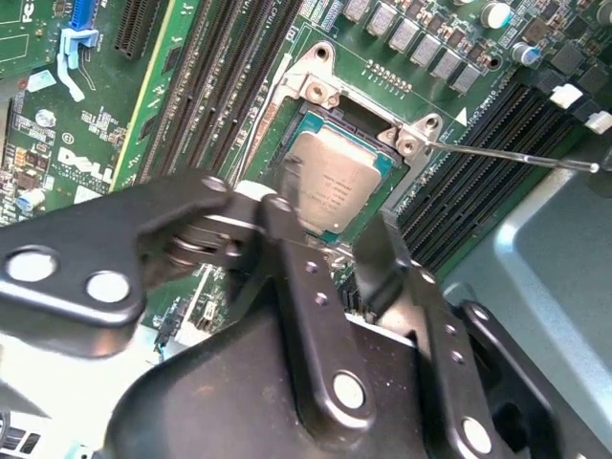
Need the farther of the spot at (363, 193) and the locking lever at pixel (508, 154) from the camera.
=> The spot at (363, 193).
From where this photo was taken, how far away is the spot at (557, 130)? Give it in inches.
=> 6.4 inches.
Which is nearer to the camera, would you say: the spot at (209, 282) or the spot at (22, 56)?
=> The spot at (22, 56).
What distance separates the spot at (338, 384) from the camera? Give it in inches.
=> 2.4 inches.
please estimate depth for the spot at (251, 379)
Give it in inches.
=> 2.4 inches.
camera to the spot at (331, 244) distance pls
Give it in inches.
=> 7.7 inches.
Based on this photo, what's the distance between the spot at (251, 379) and the locking lever at pixel (508, 154)? Give it in inches.
=> 4.3 inches.
